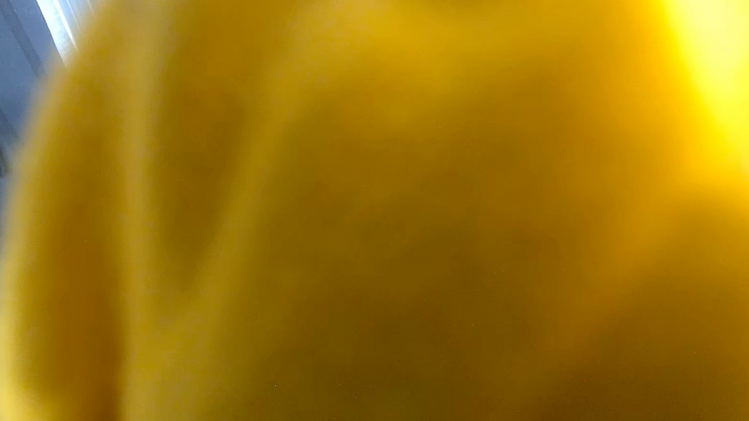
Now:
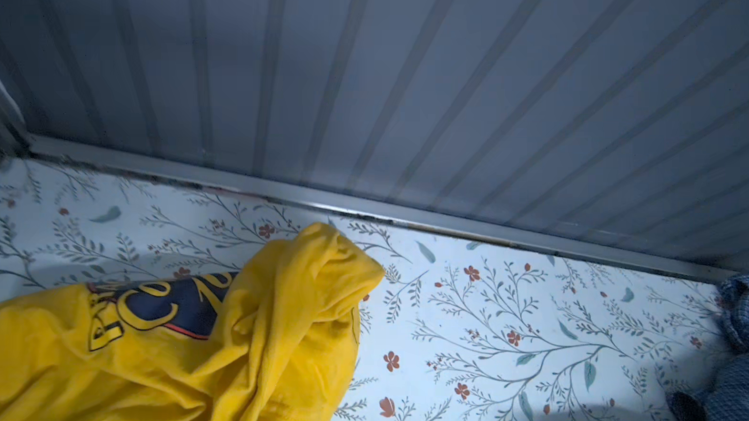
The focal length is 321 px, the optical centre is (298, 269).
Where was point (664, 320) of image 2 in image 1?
out of view
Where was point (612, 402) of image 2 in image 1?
out of view
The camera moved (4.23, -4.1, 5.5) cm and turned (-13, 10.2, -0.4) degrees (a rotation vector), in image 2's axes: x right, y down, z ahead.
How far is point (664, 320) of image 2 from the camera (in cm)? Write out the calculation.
Match in image 1: out of view, so can't triangulate
Depth ≈ 39.5 cm
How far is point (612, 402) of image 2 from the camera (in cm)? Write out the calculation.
Match in image 1: out of view, so can't triangulate
Depth ≈ 33.7 cm
